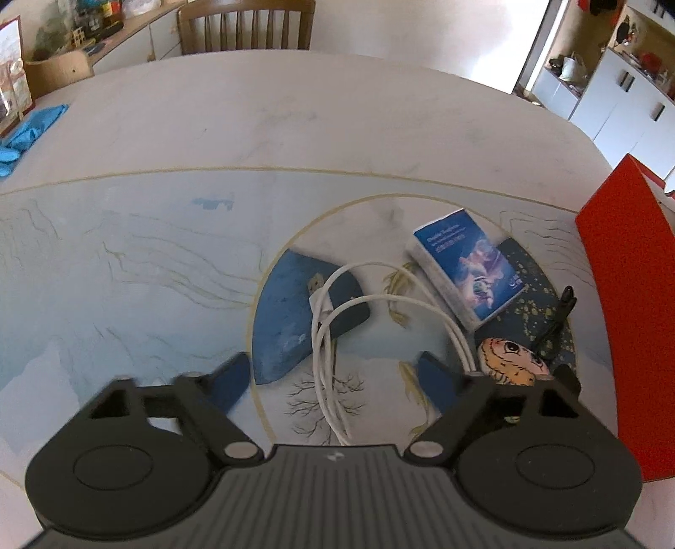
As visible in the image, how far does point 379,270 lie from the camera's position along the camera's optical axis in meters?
0.22

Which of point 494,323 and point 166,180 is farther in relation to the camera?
point 166,180

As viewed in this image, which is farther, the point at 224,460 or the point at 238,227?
the point at 238,227

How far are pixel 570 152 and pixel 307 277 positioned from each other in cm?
45.7

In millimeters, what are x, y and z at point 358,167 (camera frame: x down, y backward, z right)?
(-100, -266, 21)

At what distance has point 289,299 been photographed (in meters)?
0.20

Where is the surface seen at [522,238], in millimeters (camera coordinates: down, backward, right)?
(-38, -248, 169)

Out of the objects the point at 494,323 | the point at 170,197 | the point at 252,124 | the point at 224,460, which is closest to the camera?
the point at 224,460

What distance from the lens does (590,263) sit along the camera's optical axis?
0.24 meters

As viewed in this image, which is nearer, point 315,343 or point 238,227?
point 315,343

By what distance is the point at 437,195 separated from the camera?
0.26 m

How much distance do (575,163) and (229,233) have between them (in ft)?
1.54

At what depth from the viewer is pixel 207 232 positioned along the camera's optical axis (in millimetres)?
219

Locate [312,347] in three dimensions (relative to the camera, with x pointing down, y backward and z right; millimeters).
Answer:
(39, -185, -13)

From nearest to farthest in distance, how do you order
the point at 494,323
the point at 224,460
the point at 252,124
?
the point at 224,460 < the point at 494,323 < the point at 252,124

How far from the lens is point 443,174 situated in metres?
0.28

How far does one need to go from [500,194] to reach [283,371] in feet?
0.85

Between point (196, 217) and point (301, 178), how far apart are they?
0.09 meters

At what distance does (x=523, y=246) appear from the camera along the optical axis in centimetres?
24.3

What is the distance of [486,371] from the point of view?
0.17m

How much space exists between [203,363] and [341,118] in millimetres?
273

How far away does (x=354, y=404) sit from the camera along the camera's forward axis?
0.558 feet

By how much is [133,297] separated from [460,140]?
0.35m
